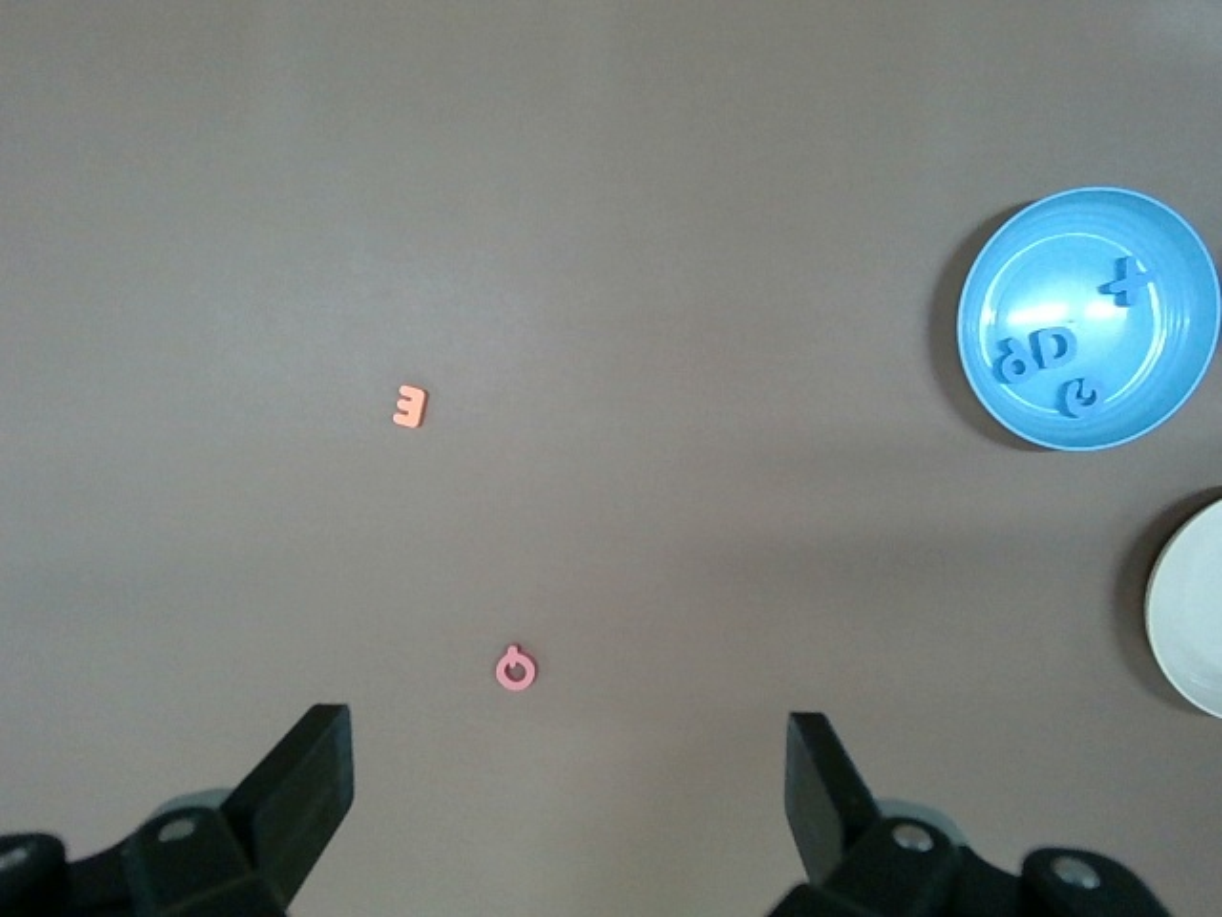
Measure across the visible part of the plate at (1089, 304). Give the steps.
Real span ≈ 19.9 cm
Edges: (1089, 188), (1089, 449)
Span in the image = 449 - 188 = 261 px
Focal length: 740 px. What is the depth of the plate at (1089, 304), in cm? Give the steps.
Distance = focal length * real span / span in the image = 740 * 19.9 / 261 = 56.4 cm
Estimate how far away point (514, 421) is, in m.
0.606
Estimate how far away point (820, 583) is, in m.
0.617
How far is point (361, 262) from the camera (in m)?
0.594
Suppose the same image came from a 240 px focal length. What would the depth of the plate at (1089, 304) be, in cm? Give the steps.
Distance = focal length * real span / span in the image = 240 * 19.9 / 261 = 18.3 cm
